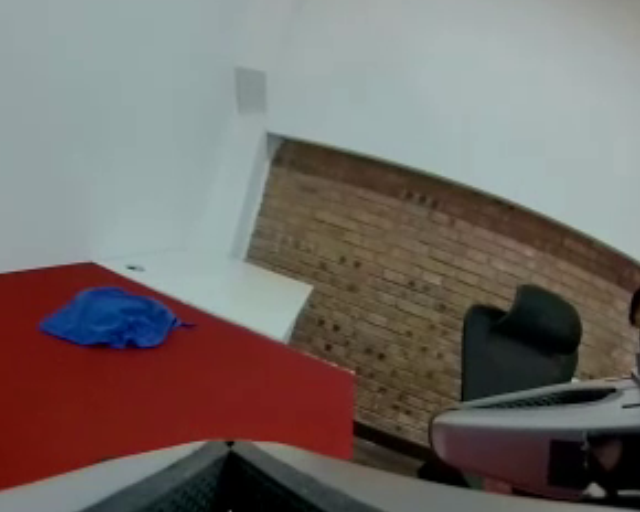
Where along the depth axis is the spot at (305, 499), counting from the camera? [m]
0.06 m
Estimate depth: the spot at (14, 182). [m]
0.51 m
What's the distance to the spot at (378, 318) from the camera position? [m]
1.80 m
Could you tell me how far apart the spot at (14, 182) and the spot at (404, 113) really are? [m]
1.58 m
How much distance separates the camera from the spot at (499, 230)? [m]
1.73 m
What is the depth value of the spot at (526, 171)? [m]
1.55 m
